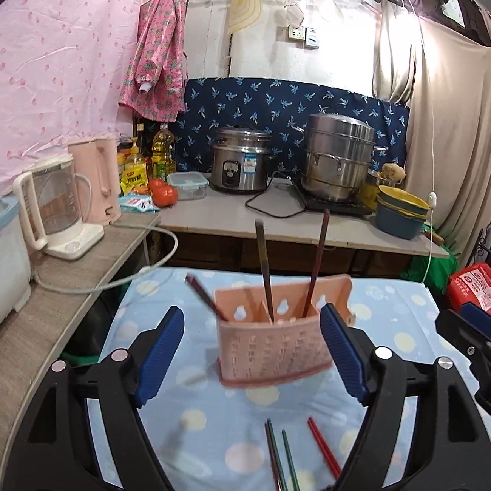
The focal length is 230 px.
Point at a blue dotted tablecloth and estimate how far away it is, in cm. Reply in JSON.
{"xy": [209, 442], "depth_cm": 21.1}
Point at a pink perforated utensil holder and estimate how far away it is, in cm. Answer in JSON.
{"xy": [275, 344], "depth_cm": 24.7}
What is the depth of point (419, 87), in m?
0.69
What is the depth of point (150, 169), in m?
0.91
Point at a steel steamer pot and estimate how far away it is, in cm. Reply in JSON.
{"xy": [339, 159], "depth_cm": 73.2}
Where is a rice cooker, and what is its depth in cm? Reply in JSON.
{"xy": [241, 161], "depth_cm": 84.3}
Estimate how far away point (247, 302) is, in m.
0.29
